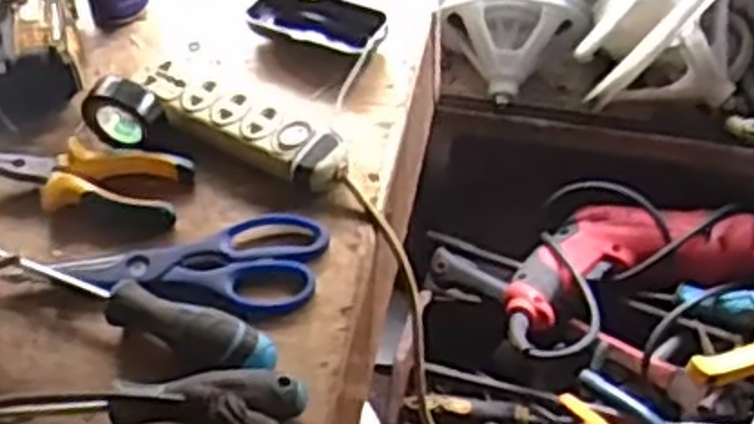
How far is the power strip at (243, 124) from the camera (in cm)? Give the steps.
Opposite edges: (145, 69), (348, 170)
Actual span parallel to the image plane ≈ 16.2 cm
Span in pixels = √((348 − 145)² + (170 − 69)²) = 227 px
Focal length ≈ 1020 px
Depth = focal length × actual span ÷ span in pixels = 1020 × 16.2 ÷ 227 = 72.8 cm
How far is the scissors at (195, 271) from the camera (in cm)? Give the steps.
Opposite edges: (87, 282), (325, 228)
Actual span parallel to the image plane ≈ 16.0 cm
Span in pixels = √((325 − 87)² + (282 − 228)²) = 244 px
Depth = focal length × actual span ÷ span in pixels = 1020 × 16.0 ÷ 244 = 66.9 cm
